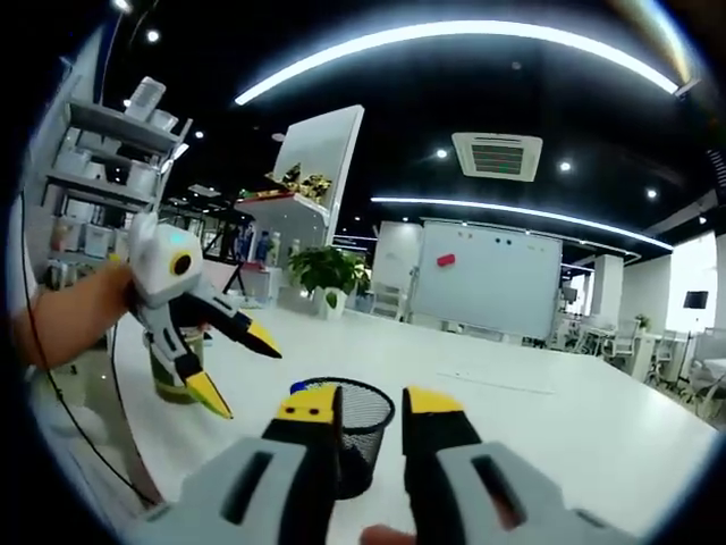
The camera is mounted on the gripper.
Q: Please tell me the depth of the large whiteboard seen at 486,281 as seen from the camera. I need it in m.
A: 1.287 metres
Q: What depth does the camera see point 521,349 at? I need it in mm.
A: 902 millimetres
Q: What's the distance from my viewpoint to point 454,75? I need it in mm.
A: 1707 millimetres
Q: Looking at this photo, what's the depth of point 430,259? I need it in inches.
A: 56.8 inches
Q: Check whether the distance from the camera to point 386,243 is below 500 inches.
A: Yes
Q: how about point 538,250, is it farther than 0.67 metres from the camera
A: Yes
